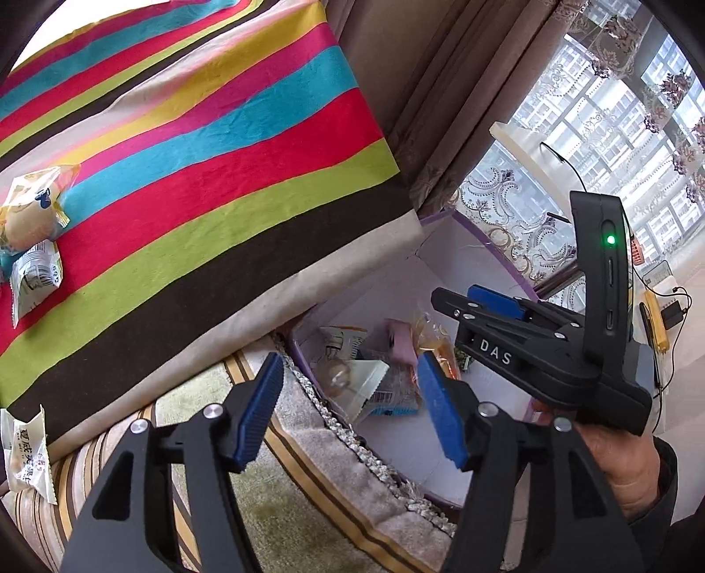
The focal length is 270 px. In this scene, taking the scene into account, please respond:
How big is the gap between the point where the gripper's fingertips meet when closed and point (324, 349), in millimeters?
167

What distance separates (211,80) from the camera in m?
0.22

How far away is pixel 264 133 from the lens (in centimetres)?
24.9

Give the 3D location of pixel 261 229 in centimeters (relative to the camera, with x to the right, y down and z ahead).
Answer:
(-7.0, -4.7, 19.9)

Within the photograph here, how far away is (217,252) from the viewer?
0.581ft

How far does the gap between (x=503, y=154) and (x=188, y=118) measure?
3.325ft

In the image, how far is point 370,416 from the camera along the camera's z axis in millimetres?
286

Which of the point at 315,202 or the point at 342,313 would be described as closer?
the point at 315,202

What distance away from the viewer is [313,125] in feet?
0.84

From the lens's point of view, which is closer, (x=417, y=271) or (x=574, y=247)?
(x=417, y=271)

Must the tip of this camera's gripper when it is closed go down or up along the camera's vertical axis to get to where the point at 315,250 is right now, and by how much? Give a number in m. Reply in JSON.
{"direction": "up", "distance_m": 0.065}

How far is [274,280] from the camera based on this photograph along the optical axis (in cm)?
18.3

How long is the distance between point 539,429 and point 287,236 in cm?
19.9

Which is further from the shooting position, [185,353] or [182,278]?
[182,278]

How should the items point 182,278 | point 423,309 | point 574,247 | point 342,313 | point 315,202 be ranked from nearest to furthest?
1. point 182,278
2. point 315,202
3. point 342,313
4. point 423,309
5. point 574,247

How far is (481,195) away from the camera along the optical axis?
3.192 feet

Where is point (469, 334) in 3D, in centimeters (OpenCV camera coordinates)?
(6.4, 2.4, 13.6)

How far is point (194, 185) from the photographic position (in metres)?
0.20

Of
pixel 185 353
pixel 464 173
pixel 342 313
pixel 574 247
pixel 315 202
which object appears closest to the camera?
pixel 185 353

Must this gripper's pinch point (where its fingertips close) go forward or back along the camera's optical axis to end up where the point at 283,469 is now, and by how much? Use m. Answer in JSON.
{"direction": "back", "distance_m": 0.028}

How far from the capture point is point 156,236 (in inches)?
6.46

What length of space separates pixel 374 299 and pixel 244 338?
23.5cm

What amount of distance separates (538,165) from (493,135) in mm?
77

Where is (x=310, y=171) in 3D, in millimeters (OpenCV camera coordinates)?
(-41, -117, 249)

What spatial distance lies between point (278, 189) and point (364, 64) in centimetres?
54.4

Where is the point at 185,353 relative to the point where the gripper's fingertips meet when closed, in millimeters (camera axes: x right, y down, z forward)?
(-100, 4, 8)

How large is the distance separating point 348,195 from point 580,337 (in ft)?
0.73
